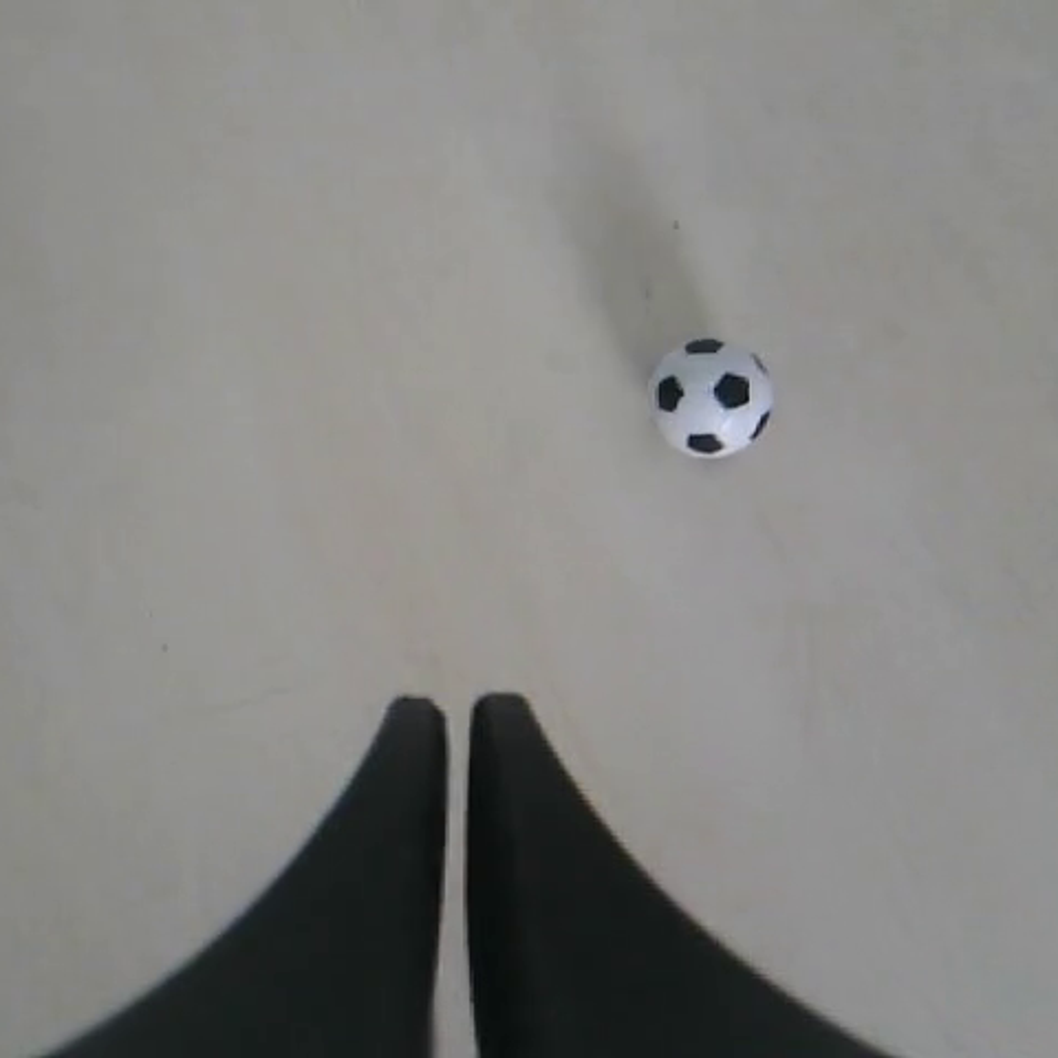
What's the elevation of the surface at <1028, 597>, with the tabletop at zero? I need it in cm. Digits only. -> 0.0
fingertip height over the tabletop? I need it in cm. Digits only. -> 20.5
